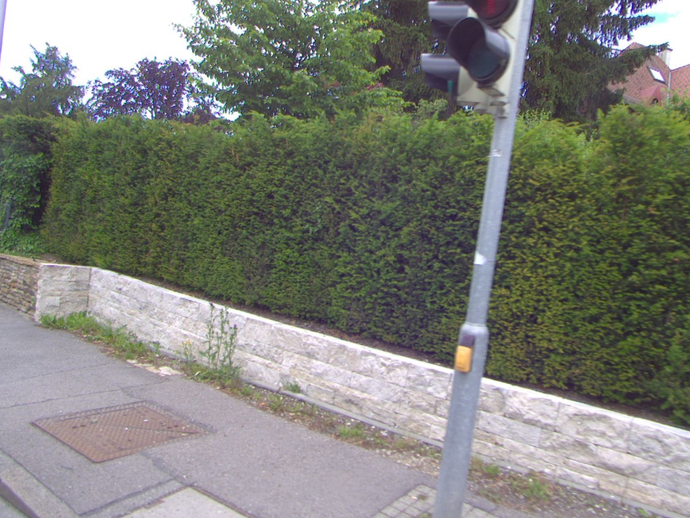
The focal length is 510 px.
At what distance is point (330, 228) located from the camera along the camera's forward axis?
18.4ft

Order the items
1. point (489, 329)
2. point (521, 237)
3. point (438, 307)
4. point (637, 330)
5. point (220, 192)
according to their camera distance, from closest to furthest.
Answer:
point (489, 329) < point (637, 330) < point (521, 237) < point (438, 307) < point (220, 192)

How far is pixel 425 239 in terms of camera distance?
498 cm

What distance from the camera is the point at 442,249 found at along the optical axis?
4.74 m

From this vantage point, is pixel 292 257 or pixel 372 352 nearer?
pixel 372 352

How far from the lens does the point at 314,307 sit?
18.4ft

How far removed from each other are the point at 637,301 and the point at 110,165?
8.05m

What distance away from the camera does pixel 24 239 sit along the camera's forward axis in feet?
32.4

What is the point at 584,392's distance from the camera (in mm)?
3981

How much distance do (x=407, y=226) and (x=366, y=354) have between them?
129cm

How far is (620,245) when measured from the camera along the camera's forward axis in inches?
155

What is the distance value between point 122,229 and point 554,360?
6.68 metres

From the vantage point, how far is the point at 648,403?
3.73 m

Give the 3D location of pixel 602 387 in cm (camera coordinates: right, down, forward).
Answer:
(202, 97, 380)

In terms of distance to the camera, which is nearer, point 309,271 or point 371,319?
point 371,319

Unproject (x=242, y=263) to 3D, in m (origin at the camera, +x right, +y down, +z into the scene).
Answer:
(-1.25, 0.05, 6.35)

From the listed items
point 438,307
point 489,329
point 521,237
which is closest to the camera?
point 489,329

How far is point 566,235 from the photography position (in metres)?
4.12

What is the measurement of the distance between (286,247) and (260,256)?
16.9 inches

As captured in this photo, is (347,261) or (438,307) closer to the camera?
(438,307)

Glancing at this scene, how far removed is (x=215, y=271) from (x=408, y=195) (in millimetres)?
2908

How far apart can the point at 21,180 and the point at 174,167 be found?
13.9 ft

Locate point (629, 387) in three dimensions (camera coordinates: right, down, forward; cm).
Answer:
(219, 95, 370)
